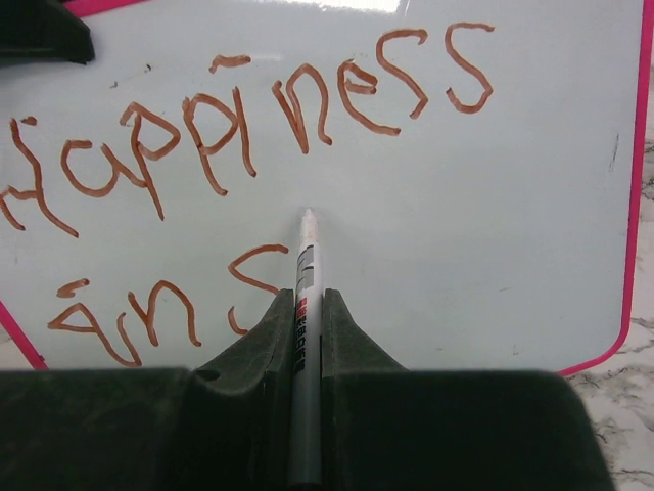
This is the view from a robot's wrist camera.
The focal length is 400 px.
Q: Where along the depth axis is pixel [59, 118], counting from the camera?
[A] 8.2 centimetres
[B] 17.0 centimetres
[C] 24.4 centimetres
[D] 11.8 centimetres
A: B
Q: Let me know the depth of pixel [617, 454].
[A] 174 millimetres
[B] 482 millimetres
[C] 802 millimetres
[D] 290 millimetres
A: D
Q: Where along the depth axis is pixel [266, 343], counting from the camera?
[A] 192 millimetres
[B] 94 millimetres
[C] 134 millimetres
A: B
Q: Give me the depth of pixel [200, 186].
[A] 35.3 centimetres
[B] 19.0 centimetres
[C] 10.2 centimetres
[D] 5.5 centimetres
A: B
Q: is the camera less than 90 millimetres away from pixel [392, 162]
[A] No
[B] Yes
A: A
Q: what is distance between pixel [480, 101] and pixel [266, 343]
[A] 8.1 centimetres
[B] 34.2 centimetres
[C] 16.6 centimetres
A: C
